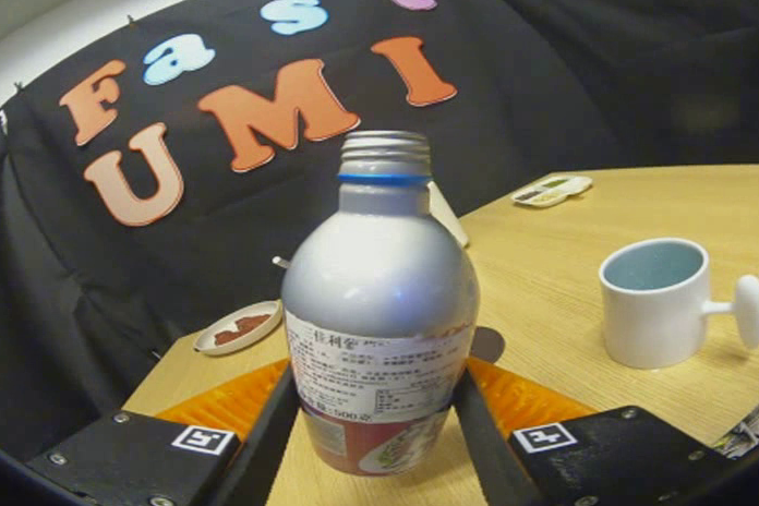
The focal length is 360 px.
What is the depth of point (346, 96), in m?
0.708
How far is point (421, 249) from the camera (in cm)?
9.5
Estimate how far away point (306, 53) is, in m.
0.679
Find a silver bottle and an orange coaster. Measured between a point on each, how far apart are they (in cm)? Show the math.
Silver bottle: pixel (378, 302), depth ≈ 8.9 cm
Orange coaster: pixel (227, 399), depth ≈ 10.1 cm
Difference in the image plane ≈ 6.5 cm
Depth difference = 10.1 − 8.9 = 1.2 cm
Straight-line distance = √(difference in the image plane² + depth difference²) = √(6.5² + 1.2²) = 6.6 cm
